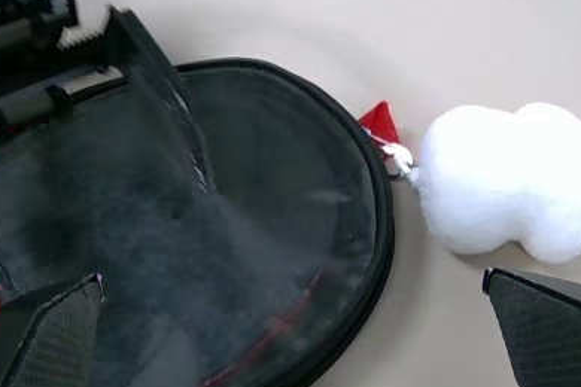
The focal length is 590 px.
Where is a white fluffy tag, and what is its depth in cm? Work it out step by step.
Position in the image: (526, 176)
Endpoints: (511, 241), (525, 107)
Span in the image = √((525 - 511)² + (241 - 107)²) = 135 px
Real span ≈ 4.9 cm
Depth = focal length × real span / span in the image = 590 × 4.9 / 135 = 21.4 cm
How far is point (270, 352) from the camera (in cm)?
19.5
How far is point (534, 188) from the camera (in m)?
0.198
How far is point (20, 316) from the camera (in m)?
0.078
